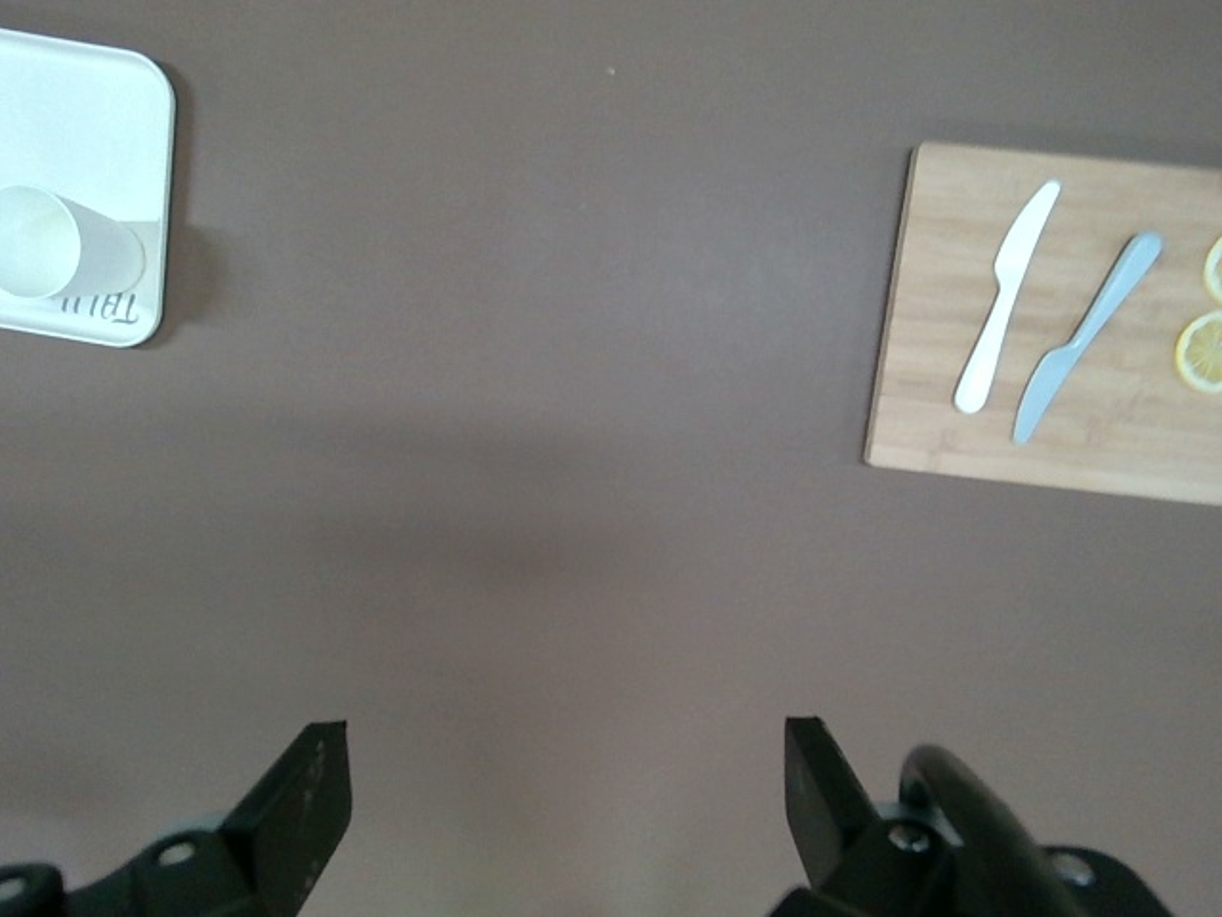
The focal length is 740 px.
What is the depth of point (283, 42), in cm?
55.3
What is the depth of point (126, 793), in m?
0.649
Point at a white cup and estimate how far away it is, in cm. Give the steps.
Location: (62, 249)
Edge pixels: (72, 201), (72, 295)
Size in the image = 295 − 201 = 94 px
Actual size ≈ 6.5 cm
Depth = focal length × actual size ÷ size in the image = 740 × 6.5 ÷ 94 = 51.2 cm
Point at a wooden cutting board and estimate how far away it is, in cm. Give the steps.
Location: (1121, 428)
Edge pixels: (1042, 485), (1079, 156)
Size in the image = √((1079 − 1042)² + (485 − 156)²) = 331 px
Actual size ≈ 24.2 cm
Depth = focal length × actual size ÷ size in the image = 740 × 24.2 ÷ 331 = 54.1 cm
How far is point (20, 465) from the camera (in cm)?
60.9
